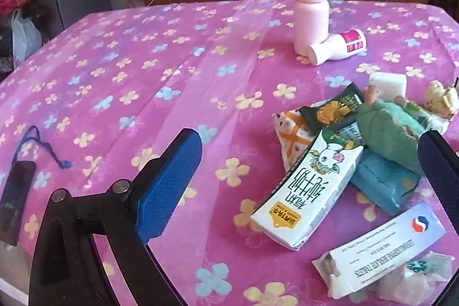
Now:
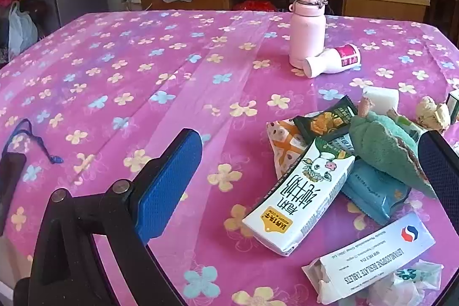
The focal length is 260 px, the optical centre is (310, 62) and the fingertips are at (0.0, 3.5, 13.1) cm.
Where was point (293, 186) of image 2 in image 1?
[301, 179]
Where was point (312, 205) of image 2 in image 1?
[320, 198]
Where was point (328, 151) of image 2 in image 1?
[335, 142]
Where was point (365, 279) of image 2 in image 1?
[376, 272]
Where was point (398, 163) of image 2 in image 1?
[407, 151]
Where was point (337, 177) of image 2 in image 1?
[345, 168]
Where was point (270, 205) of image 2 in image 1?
[278, 200]
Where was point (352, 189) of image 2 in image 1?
[362, 180]
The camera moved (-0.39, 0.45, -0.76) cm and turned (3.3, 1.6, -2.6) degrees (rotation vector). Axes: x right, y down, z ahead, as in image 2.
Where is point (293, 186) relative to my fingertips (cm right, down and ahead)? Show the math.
Same point in image 1: (301, 179)
Lens distortion: too large to triangulate
Depth ≈ 22.1 cm
Right of the camera ≈ -1.5 cm
Down from the camera ≈ 11.4 cm
From the fingertips = (right, down, depth) - fingertips = (-1.5, 11.4, 22.1) - (0.0, 3.5, 13.1) = (-1.5, 7.9, 9.0) cm
Would closing now pinch that exact spot? no
